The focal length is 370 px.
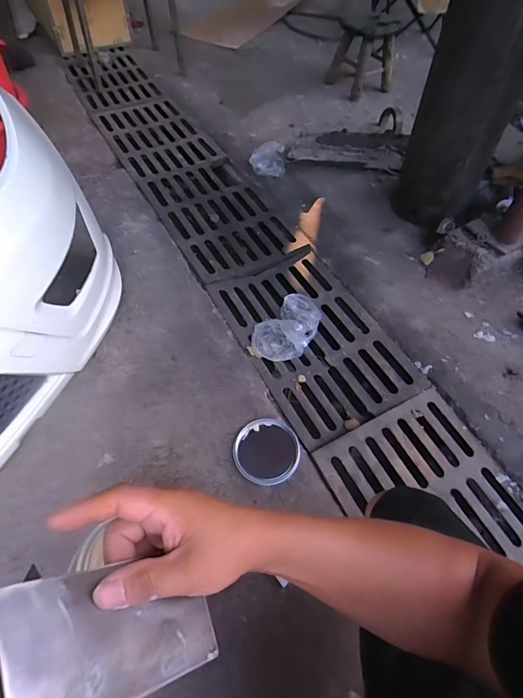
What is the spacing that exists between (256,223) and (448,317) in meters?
0.731

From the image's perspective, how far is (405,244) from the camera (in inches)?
51.93

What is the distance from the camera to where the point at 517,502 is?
0.876 m

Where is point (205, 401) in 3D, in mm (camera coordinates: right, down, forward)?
(-143, 133, 930)

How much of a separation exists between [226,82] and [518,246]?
1703 millimetres

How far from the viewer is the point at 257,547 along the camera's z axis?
274 mm

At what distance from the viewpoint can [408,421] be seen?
0.953 meters

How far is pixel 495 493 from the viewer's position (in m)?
0.880

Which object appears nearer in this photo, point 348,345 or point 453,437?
point 453,437

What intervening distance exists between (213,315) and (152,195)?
64.0cm

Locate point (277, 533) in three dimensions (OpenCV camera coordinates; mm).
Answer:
(12, 144, 286)

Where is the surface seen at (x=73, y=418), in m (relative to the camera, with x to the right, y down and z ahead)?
(-0.457, 0.168, 0.886)

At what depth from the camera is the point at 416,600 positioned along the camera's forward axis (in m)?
0.281

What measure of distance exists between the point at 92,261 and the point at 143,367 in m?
0.305

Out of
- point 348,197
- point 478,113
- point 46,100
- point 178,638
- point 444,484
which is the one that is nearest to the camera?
point 178,638

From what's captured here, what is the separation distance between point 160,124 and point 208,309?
1168mm

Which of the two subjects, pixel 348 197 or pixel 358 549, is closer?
pixel 358 549

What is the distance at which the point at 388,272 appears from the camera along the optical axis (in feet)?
3.915

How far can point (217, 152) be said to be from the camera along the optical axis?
1.590 m

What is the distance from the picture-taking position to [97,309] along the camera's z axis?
0.967m

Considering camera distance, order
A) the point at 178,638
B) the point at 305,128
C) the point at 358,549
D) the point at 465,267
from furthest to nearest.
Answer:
the point at 305,128 → the point at 465,267 → the point at 358,549 → the point at 178,638

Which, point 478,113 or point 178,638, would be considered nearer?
point 178,638

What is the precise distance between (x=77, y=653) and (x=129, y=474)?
2.184 feet
